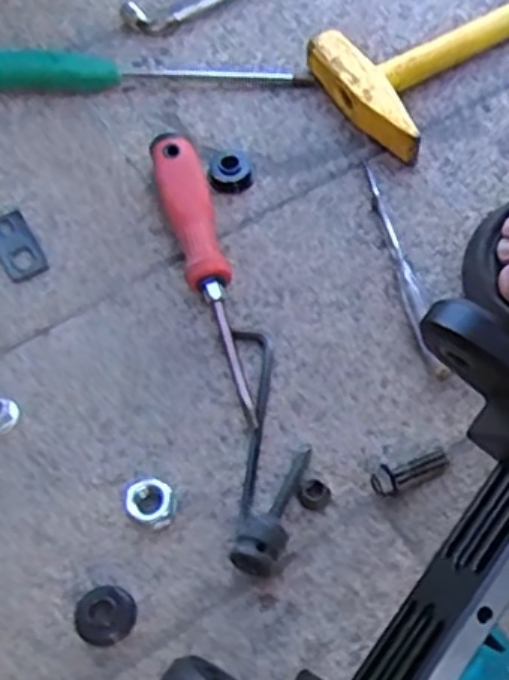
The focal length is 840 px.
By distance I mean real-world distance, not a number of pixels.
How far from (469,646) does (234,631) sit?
165 millimetres

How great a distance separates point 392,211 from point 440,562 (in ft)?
0.880

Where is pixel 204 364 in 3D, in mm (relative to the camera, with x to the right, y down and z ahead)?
(-29, 16, 517)

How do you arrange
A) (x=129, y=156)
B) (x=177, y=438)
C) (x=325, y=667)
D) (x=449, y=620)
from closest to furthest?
(x=449, y=620) → (x=325, y=667) → (x=177, y=438) → (x=129, y=156)

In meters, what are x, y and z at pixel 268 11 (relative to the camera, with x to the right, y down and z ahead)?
(0.013, -0.246, 0.653)

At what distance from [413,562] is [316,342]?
0.146 m

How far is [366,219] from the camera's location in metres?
0.558

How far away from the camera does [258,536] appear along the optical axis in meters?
0.444

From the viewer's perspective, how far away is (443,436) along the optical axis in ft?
1.578

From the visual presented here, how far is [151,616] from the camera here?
44.5 centimetres

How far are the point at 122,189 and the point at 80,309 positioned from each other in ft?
0.305

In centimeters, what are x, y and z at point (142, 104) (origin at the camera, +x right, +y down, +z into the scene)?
(-7.5, -16.5, 62.1)

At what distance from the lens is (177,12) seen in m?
0.648

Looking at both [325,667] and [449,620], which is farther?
[325,667]

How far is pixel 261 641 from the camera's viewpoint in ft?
1.432

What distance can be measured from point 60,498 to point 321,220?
237mm

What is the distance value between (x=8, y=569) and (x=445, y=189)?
0.356 metres

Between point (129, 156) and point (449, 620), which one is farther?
point (129, 156)

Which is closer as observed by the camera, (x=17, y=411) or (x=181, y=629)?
(x=181, y=629)

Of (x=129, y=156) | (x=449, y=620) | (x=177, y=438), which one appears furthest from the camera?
(x=129, y=156)

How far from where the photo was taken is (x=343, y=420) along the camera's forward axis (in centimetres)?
49.2

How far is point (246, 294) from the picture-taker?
0.539 m

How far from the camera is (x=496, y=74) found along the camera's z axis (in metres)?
0.607
